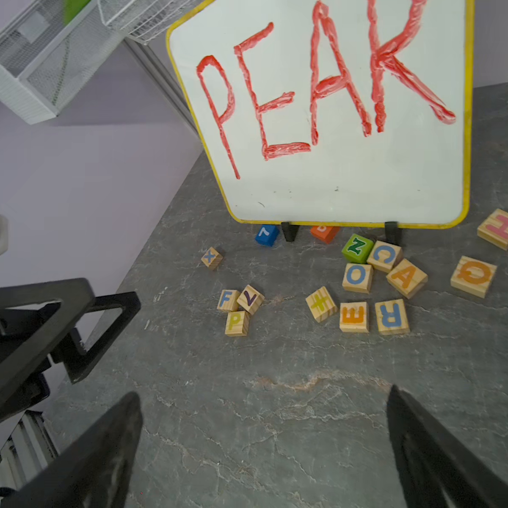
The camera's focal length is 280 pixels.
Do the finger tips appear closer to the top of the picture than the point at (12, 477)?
yes
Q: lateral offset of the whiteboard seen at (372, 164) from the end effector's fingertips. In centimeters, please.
right 12.2 centimeters
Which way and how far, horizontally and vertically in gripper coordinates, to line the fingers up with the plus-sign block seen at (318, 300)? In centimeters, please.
right 6.8 centimeters; down 12.4 centimeters
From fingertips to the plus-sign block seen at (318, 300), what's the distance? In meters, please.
0.268 meters
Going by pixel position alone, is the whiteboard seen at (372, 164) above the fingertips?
yes
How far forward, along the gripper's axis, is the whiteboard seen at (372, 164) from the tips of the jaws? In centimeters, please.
26.6 centimeters
